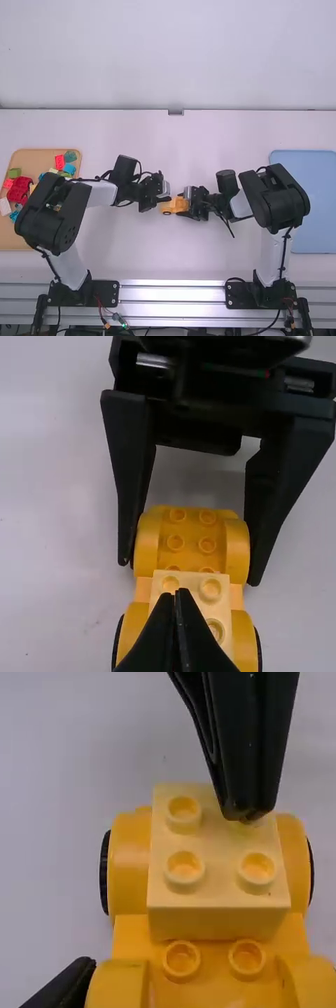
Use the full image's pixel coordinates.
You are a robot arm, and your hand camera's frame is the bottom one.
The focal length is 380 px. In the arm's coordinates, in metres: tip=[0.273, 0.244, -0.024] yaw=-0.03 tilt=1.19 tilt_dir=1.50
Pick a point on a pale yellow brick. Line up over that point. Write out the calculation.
Pale yellow brick: pixel (218, 920)
Where the gripper would land: (217, 978)
Offset right in the picture ~ 0.000 m
Offset up in the picture ~ 0.008 m
Picture right, in the arm's axes = (cos(yaw), sin(yaw)) = (cos(-0.03), sin(-0.03)) = (1.000, -0.030)
Picture up, in the arm's axes = (-sin(yaw), cos(yaw)) = (0.030, 1.000)
Move = offset right * picture right + offset up * picture up = 0.000 * (1.000, -0.030) + 0.008 * (0.030, 1.000) = (0.000, 0.008) m
Target = tip + move = (0.273, 0.244) + (0.000, 0.008) = (0.273, 0.252) m
Distance to move = sqrt(0.000**2 + 0.008**2) = 0.008 m
Lined up to begin with (within 0.02 m)? 0.008 < 0.02, so yes
